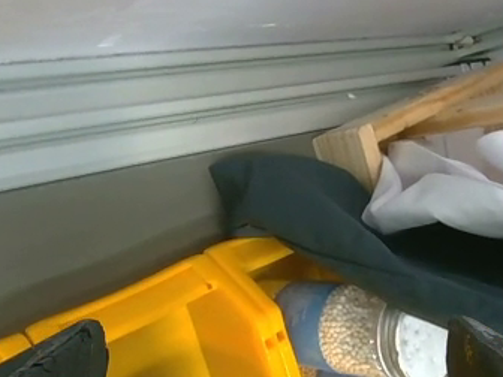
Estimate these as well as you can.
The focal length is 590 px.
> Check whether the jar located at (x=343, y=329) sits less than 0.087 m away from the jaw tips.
Nope.
